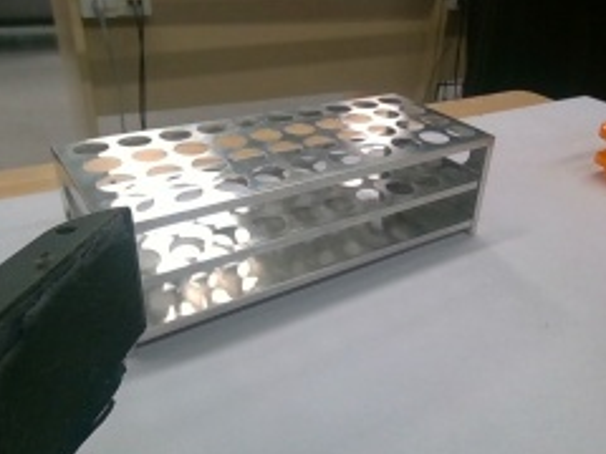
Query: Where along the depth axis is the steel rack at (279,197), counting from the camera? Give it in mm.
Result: Its depth is about 276 millimetres.
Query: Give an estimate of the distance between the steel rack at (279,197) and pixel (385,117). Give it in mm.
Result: 132 millimetres or so.
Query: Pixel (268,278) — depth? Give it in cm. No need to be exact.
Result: 30 centimetres or so.
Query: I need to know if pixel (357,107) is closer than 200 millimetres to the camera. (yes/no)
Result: No
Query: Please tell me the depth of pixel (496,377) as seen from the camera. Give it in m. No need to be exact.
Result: Pixel (496,377) sits about 0.26 metres away.
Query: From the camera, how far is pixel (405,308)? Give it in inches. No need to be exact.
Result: I'd say 12 inches.
